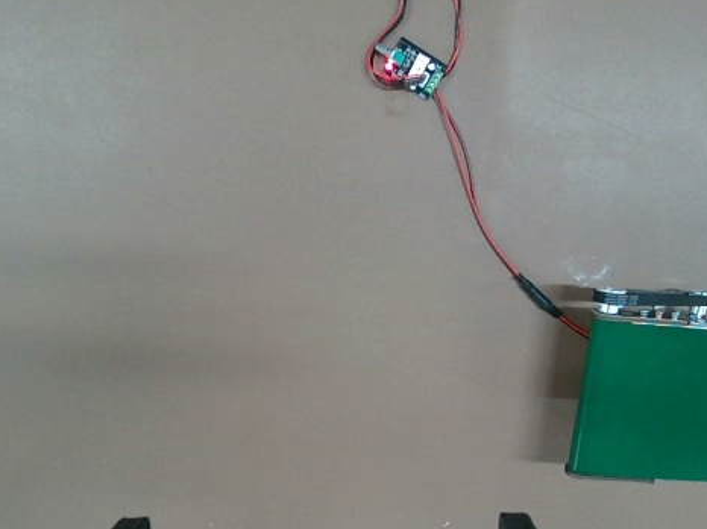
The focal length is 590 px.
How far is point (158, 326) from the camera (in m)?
0.576
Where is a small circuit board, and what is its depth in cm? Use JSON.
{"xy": [410, 64], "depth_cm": 52.0}
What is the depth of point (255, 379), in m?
0.591
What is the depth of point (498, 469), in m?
0.618
